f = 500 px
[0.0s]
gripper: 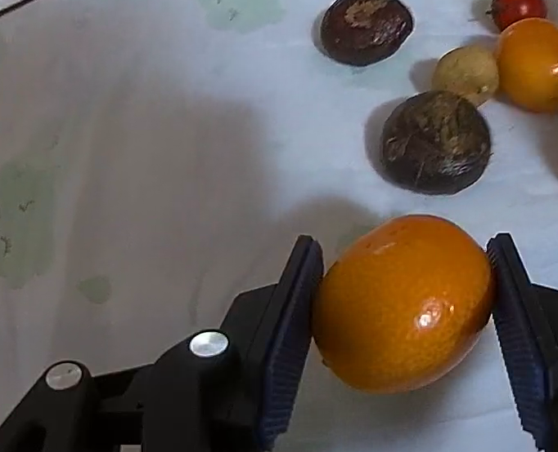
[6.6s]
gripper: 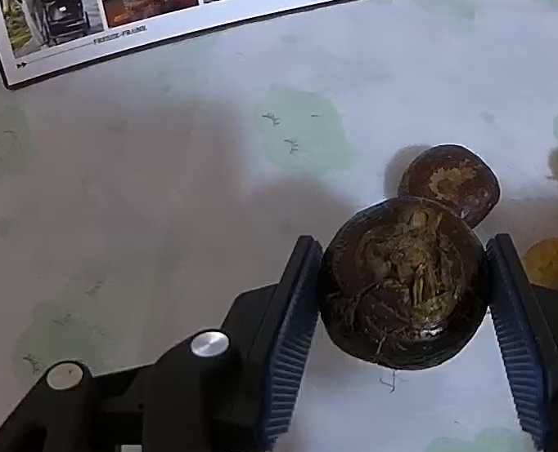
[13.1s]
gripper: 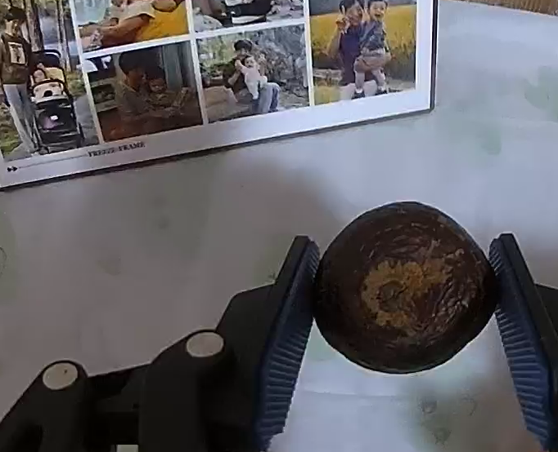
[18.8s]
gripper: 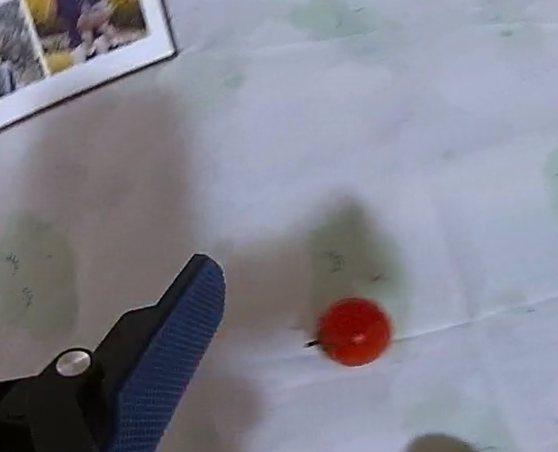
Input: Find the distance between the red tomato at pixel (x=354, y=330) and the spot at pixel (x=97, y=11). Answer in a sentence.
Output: distance from the red tomato at pixel (x=354, y=330) to the spot at pixel (x=97, y=11) is roughly 221 mm
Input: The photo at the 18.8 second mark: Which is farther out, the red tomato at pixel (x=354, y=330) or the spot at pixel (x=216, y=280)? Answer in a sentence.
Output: Given the red tomato at pixel (x=354, y=330) and the spot at pixel (x=216, y=280), the farther one from the lens is the red tomato at pixel (x=354, y=330).
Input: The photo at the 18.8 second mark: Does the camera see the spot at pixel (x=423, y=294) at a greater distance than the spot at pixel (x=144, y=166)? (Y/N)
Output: N.
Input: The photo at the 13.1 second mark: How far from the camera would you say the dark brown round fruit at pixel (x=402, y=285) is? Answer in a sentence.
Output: Relative to the camera, the dark brown round fruit at pixel (x=402, y=285) sits at a depth of 106 mm.
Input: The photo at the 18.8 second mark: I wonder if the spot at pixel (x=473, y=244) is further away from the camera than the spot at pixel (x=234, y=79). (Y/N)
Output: N.
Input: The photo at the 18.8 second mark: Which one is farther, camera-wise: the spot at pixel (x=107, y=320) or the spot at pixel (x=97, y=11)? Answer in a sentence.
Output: When the spot at pixel (x=107, y=320) and the spot at pixel (x=97, y=11) are compared by camera distance, the farther is the spot at pixel (x=97, y=11).
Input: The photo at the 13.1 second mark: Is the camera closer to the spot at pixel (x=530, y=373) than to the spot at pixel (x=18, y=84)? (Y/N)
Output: Y.
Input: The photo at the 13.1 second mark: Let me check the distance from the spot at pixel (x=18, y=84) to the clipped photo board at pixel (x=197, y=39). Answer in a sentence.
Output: The distance from the spot at pixel (x=18, y=84) to the clipped photo board at pixel (x=197, y=39) is 110 mm.
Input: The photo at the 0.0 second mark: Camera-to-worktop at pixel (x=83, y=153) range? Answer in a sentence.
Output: The worktop at pixel (x=83, y=153) appears at a camera distance of 215 mm.
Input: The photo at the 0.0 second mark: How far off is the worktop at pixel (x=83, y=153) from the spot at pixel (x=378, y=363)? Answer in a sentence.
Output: The vector from the spot at pixel (x=378, y=363) to the worktop at pixel (x=83, y=153) has a length of 171 mm.
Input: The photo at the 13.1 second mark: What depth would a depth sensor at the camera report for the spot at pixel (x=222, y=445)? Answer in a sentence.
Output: The estimated depth of the spot at pixel (x=222, y=445) from the camera is 74 mm.
